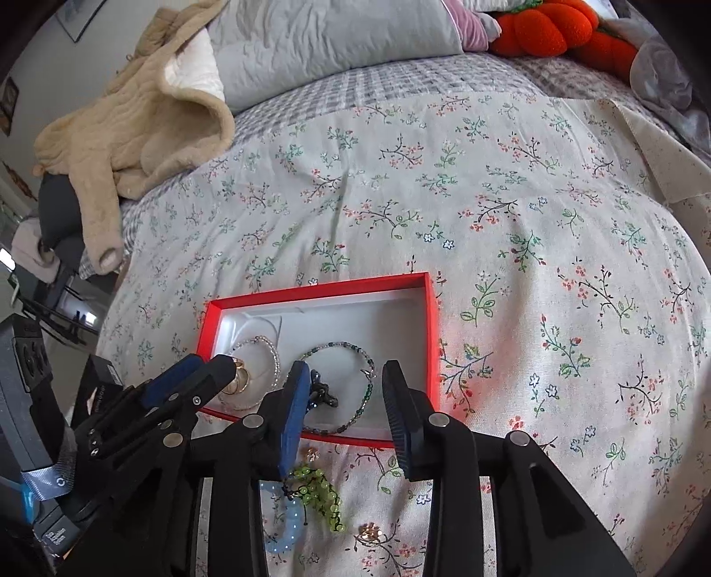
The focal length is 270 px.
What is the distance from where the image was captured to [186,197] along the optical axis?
444 millimetres

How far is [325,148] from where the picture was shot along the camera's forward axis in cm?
33.7

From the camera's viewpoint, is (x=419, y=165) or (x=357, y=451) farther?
(x=419, y=165)

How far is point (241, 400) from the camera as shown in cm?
18.3

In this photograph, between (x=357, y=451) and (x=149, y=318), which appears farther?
(x=149, y=318)

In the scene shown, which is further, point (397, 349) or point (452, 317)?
point (452, 317)

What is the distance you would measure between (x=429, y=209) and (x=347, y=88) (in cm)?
35.6

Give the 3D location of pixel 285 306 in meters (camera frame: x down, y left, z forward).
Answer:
(0.005, 0.045, 0.195)

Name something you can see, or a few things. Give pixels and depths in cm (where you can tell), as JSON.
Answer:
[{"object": "light blue bracelet", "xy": [289, 530]}, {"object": "dark bead bracelet", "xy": [351, 420]}, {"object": "beige blanket", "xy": [133, 120]}, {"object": "red box", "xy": [433, 337], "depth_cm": 13.5}, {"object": "gold ring", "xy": [238, 382]}, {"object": "green bead string", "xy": [318, 491]}]

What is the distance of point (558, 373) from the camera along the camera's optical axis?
0.141m

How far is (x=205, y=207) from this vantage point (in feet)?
1.425

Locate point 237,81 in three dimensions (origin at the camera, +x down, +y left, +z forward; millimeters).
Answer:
(-550, 277, 480)

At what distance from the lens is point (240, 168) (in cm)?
38.8

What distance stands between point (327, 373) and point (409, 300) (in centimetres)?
6.8

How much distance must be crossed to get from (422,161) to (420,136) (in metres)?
0.038

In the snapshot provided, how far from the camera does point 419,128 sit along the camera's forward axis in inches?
11.46

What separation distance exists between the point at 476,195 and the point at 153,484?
29.9cm

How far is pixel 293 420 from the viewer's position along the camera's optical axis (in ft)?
0.288
